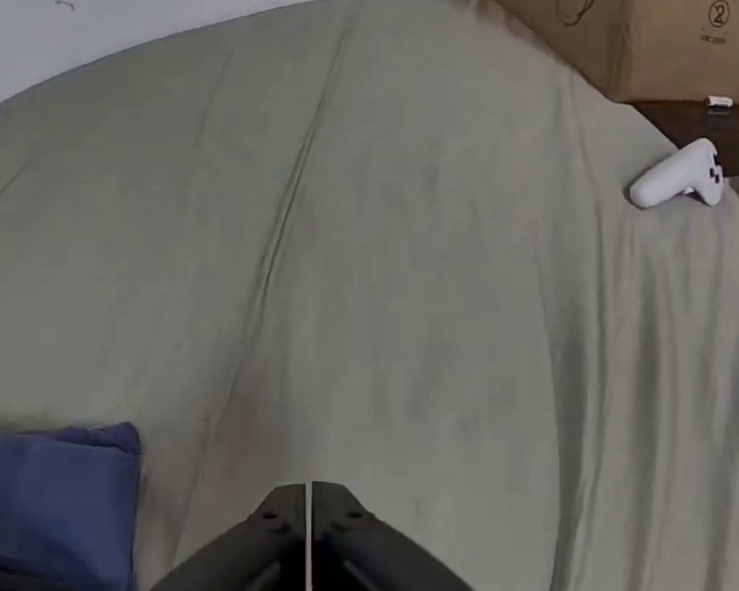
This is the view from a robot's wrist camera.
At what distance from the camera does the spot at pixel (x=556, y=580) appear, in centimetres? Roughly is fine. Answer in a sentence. From where the picture was taken, the spot at pixel (x=556, y=580) is about 22 centimetres away.
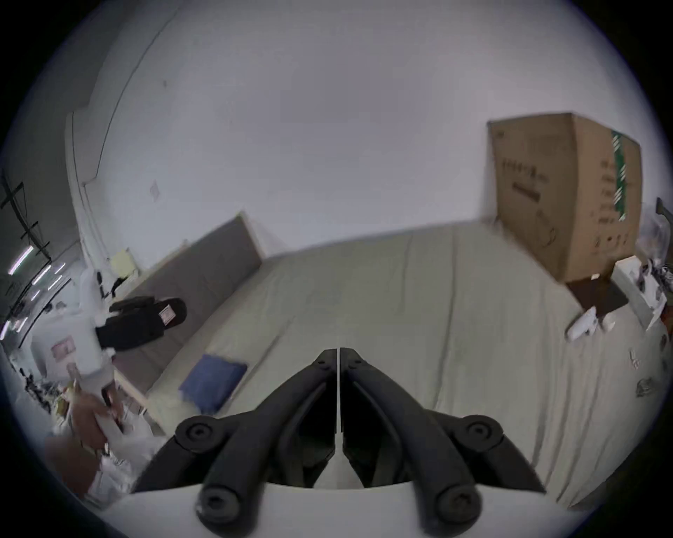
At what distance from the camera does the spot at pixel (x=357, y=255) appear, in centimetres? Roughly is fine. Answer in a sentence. From where the picture was taken, the spot at pixel (x=357, y=255) is about 94 centimetres away.
